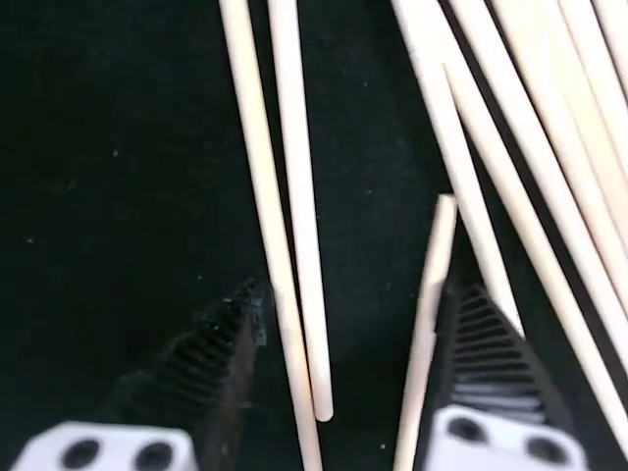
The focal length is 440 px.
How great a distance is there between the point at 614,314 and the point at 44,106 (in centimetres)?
15.2

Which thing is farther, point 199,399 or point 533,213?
point 533,213

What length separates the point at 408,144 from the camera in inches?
4.21

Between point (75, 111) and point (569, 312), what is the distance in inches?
5.28

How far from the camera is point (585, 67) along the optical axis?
0.330 feet

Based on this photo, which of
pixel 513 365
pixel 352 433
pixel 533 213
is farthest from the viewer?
pixel 352 433

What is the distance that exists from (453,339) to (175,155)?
76mm

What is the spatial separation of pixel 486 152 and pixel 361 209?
1.27 inches

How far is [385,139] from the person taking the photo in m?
0.11

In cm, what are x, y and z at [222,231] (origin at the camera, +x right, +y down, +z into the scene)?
(-2.2, 0.0, 11.2)

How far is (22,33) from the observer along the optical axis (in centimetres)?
9.5

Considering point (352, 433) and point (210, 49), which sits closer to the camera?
point (210, 49)

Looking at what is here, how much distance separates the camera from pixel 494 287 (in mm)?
118

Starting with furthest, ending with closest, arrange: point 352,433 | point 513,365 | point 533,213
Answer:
1. point 352,433
2. point 533,213
3. point 513,365

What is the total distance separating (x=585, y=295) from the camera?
12.2 centimetres

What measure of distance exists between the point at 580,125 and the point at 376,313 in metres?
0.07

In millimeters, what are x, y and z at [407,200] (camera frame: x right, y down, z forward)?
(25, -7, 111)

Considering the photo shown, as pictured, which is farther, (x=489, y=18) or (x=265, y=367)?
(x=265, y=367)

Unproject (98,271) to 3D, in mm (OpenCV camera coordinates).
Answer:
(-53, 11, 114)

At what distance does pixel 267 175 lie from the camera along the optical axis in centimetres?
10.7

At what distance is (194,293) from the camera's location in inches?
4.62

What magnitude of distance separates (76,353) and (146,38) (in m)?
0.08

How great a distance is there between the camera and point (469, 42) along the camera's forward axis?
9.9 cm
